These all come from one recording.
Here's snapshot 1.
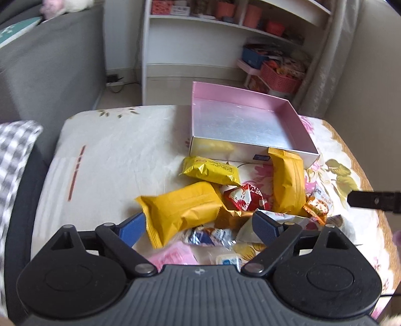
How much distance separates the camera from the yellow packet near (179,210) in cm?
Estimated at 21.2 cm.
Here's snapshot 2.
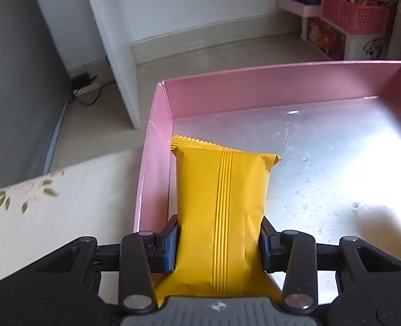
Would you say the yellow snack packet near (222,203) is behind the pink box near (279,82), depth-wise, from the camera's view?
no
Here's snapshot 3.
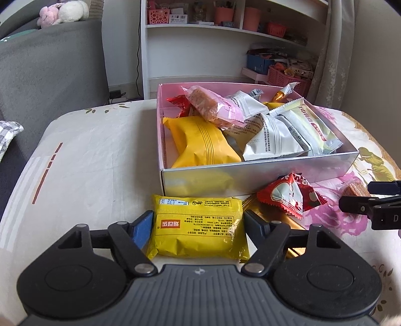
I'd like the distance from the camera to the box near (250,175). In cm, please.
Estimated at 16.3 cm.
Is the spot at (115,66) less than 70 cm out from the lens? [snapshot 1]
no
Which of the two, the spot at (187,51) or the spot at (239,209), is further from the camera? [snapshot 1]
Farther: the spot at (187,51)
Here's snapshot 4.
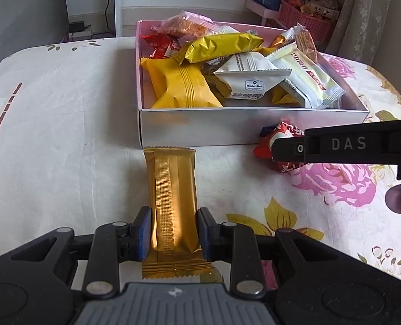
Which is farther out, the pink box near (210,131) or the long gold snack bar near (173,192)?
The more distant is the pink box.
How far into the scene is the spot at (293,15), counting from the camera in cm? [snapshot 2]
I'd say 98.9 cm.
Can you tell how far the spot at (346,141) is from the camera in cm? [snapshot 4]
It's about 10.6 cm away.
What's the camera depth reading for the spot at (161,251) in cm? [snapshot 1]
Estimated at 21.0 cm.
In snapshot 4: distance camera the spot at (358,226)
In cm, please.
20.3 cm from the camera.
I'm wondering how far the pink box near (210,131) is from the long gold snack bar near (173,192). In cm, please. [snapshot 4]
8.7 cm
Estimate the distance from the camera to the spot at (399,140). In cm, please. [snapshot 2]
It's 20.3 cm away.
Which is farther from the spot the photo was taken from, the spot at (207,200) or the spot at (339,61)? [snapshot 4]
The spot at (339,61) lies farther out.
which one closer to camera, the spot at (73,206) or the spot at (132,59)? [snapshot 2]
The spot at (73,206), it seems.
